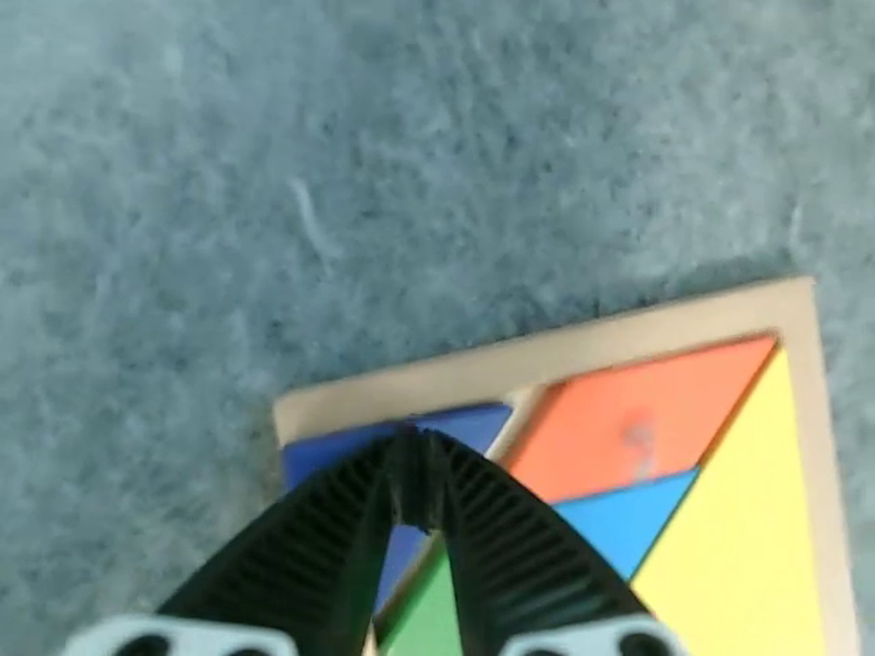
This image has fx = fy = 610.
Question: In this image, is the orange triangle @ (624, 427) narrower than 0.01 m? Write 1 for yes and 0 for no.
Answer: 0

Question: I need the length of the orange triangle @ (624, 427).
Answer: Roughly 0.053 m.

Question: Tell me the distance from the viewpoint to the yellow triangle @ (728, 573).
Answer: Roughly 0.142 m.

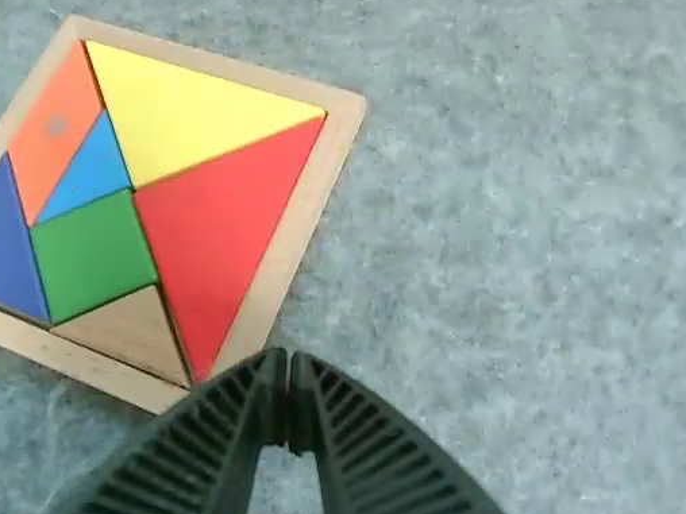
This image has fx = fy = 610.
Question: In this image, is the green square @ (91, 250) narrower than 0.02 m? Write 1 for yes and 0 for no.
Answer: 0

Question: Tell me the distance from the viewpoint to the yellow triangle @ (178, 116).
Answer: Roughly 0.211 m.

